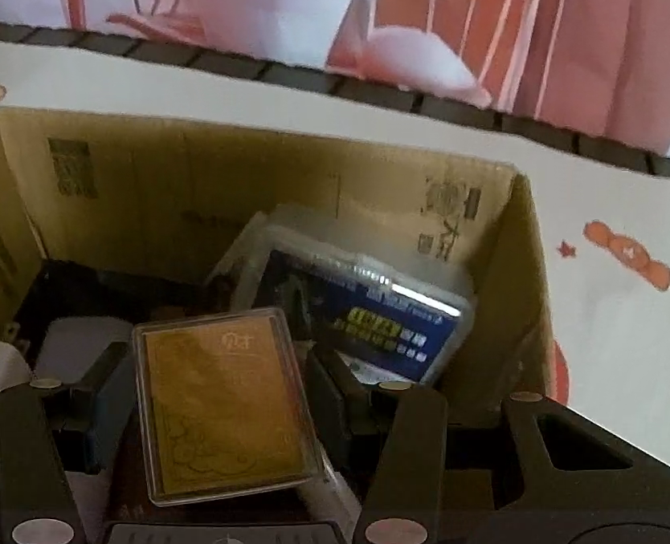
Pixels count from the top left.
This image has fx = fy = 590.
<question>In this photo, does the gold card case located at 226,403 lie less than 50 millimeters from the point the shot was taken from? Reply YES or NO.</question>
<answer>NO</answer>
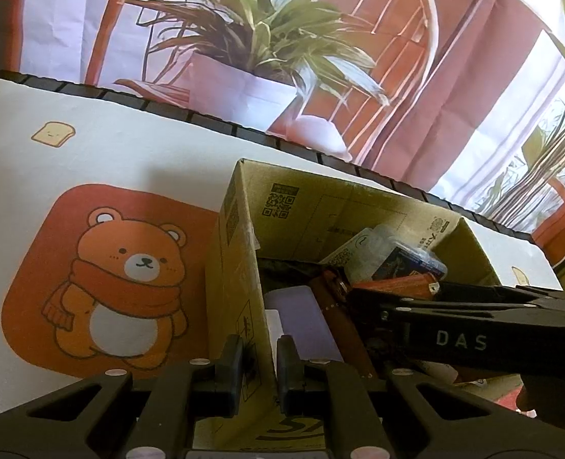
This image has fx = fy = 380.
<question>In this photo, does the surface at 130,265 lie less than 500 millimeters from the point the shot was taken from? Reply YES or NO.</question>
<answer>YES</answer>
